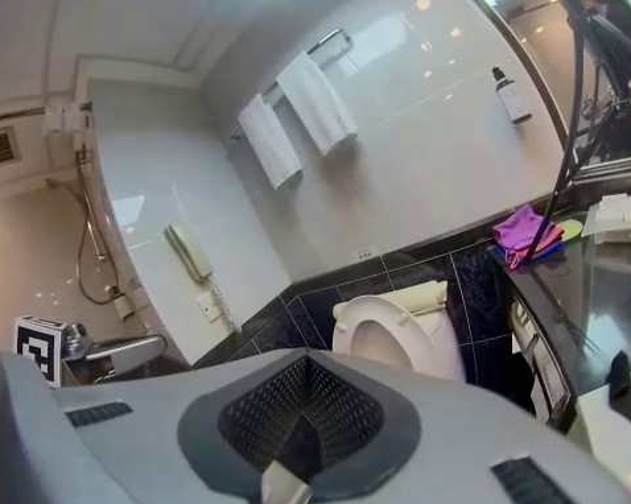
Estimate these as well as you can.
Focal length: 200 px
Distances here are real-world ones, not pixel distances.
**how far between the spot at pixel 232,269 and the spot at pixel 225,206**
10.9 in

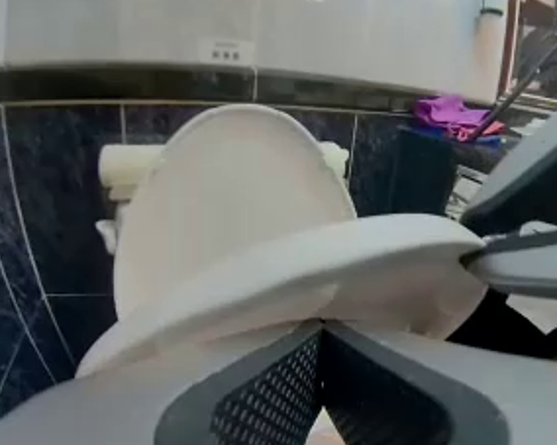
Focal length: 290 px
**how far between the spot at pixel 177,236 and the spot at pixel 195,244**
1.0 in

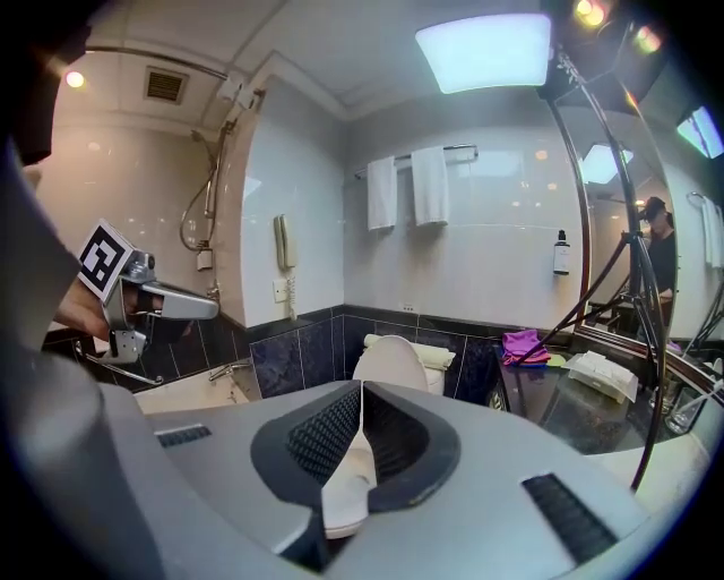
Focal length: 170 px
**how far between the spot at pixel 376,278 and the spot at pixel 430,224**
14.9 in

